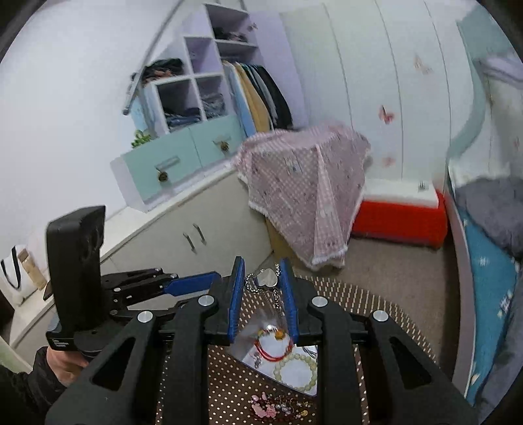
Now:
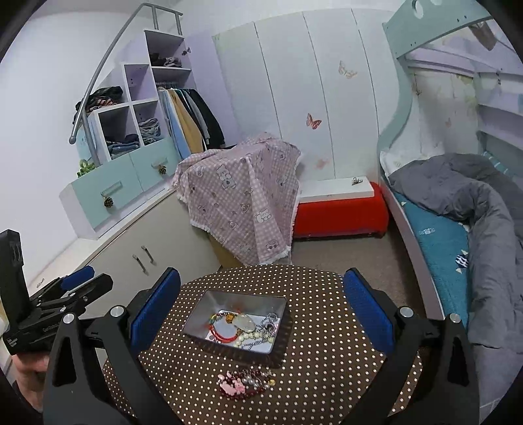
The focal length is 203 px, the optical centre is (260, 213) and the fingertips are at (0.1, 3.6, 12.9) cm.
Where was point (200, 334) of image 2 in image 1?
[243, 348]
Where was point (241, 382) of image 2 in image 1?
[274, 407]
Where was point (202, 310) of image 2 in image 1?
[252, 325]
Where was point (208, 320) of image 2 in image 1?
[254, 334]
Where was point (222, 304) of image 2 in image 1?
[271, 319]
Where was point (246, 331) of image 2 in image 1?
[293, 353]
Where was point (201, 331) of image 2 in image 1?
[245, 344]
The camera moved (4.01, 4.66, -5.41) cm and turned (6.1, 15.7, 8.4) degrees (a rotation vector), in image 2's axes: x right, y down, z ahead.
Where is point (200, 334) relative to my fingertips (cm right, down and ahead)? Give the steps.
Same point in image 1: (243, 348)
Lens distortion: too large to triangulate
Depth by eye ≈ 28.5 cm
Right of the camera ≈ -10.0 cm
Down from the camera ≈ 20.3 cm
Offset = (right, down, depth) - fingertips = (-10.0, 20.3, 28.5) - (0.1, 3.6, 12.9) = (-10.1, 16.7, 15.6) cm
Between the fingers? no
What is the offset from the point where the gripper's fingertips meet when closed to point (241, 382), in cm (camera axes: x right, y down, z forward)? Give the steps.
Same point in image 1: (274, 407)
Lens distortion: too large to triangulate
Depth by eye ≈ 20.9 cm
Right of the camera ≈ -2.7 cm
Down from the camera ≈ 23.7 cm
Offset = (right, down, depth) - fingertips = (-2.7, 23.7, 20.9) - (0.1, 3.6, 12.9) = (-2.8, 20.1, 8.0) cm
Between the fingers? no
